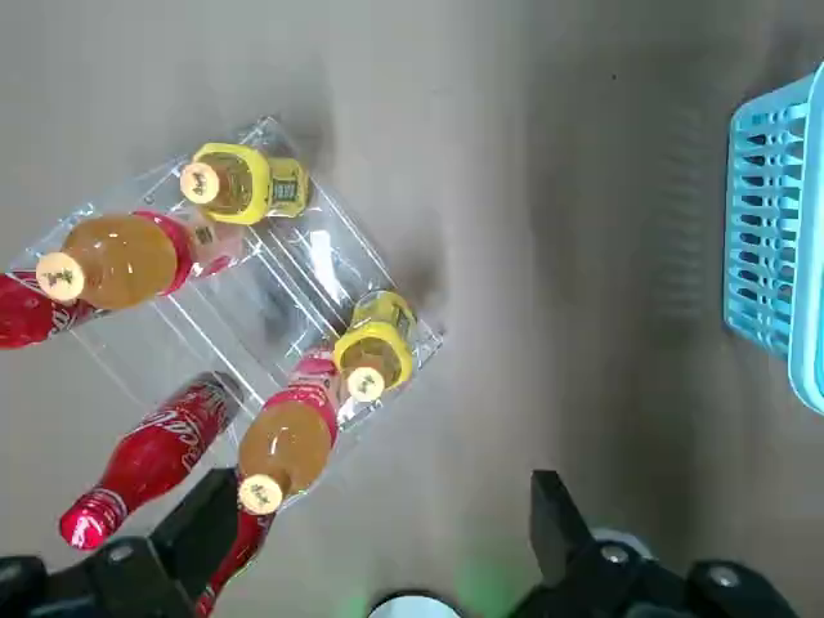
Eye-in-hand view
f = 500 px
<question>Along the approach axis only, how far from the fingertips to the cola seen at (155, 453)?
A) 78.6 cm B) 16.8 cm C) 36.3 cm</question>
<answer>B) 16.8 cm</answer>
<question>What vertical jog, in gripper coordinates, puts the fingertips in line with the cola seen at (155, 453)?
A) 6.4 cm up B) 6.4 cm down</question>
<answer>B) 6.4 cm down</answer>
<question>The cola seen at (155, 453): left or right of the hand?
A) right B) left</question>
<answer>B) left</answer>
